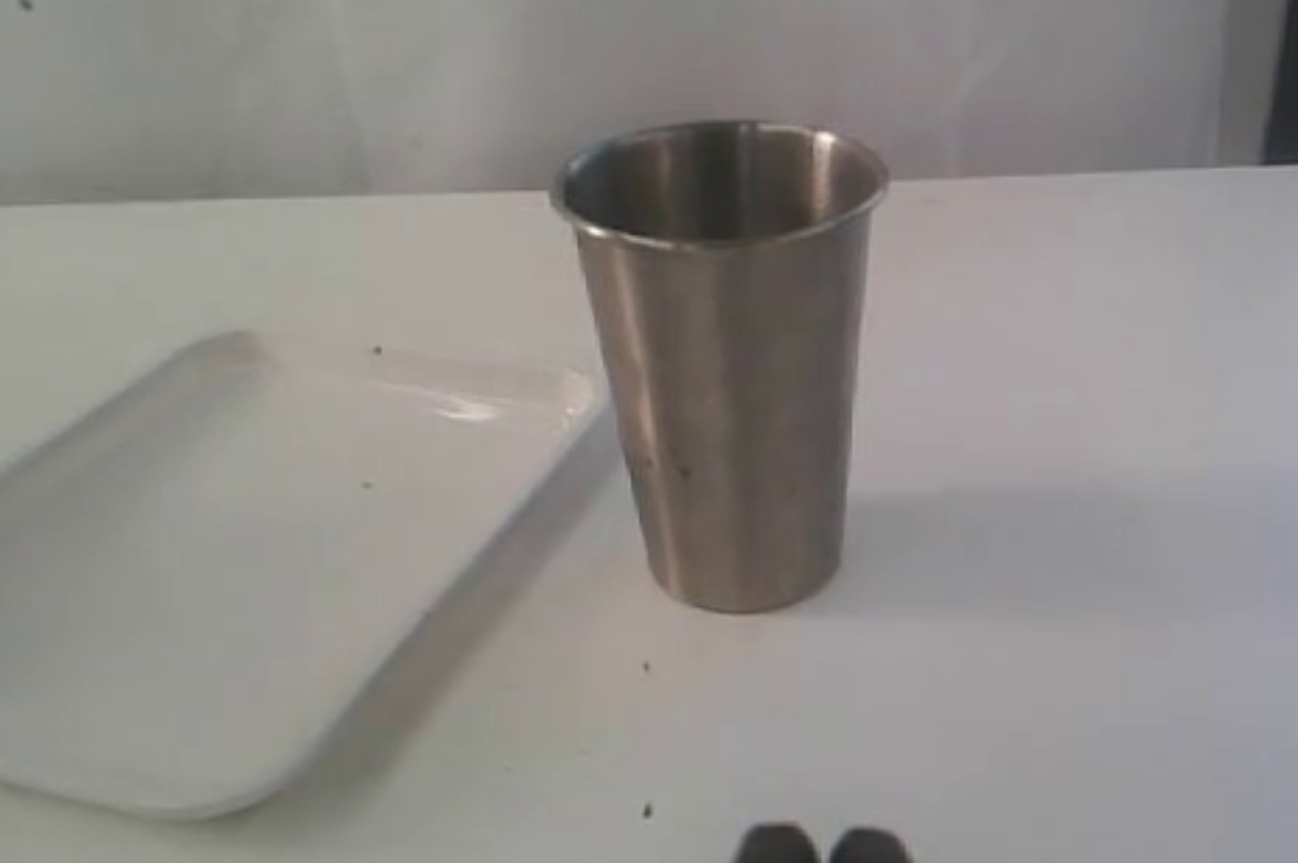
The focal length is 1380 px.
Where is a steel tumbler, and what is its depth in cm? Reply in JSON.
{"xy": [724, 365], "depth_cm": 35.0}
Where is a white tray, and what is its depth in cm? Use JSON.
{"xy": [192, 561], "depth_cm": 44.4}
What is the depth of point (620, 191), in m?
0.386
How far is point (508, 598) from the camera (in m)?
0.425
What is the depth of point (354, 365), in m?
0.546
